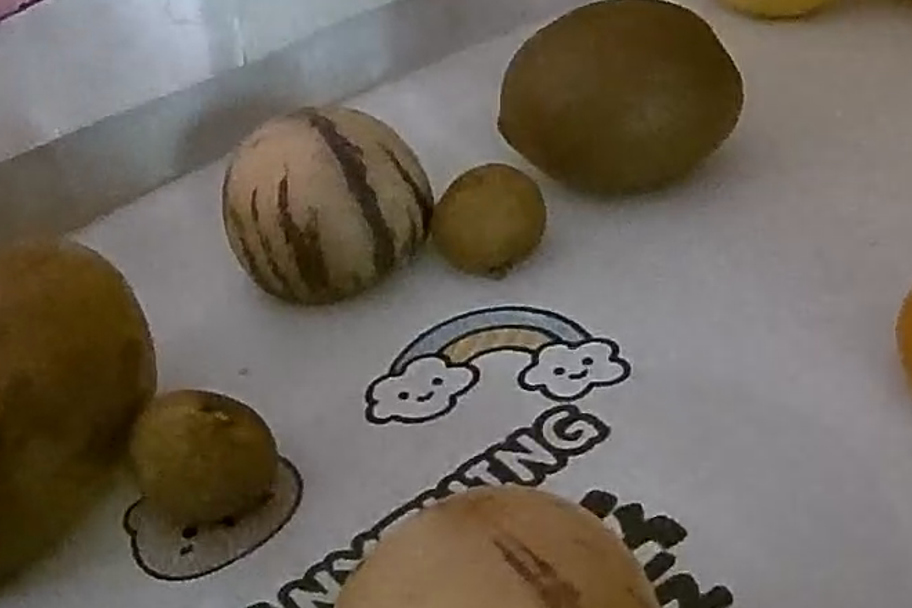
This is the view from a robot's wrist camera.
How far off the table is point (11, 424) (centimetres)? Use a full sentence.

Measured up from the table, point (11, 424) is at 4 cm.

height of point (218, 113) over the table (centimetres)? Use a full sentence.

Relative to the table, the height of point (218, 113) is 2 cm.

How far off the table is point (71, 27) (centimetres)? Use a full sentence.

Point (71, 27) is 7 cm above the table.

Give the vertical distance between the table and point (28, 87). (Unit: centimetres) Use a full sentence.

Measured up from the table, point (28, 87) is at 6 cm.

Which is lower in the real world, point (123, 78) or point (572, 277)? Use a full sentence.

The one that's lower is point (572, 277).

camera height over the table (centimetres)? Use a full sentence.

The camera is 16 cm above the table.

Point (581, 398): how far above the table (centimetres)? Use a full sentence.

Point (581, 398) is 0 cm above the table.

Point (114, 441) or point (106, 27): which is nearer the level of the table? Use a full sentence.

The one that's lower is point (114, 441).

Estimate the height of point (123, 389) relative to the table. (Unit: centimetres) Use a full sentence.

Point (123, 389) is 3 cm above the table.

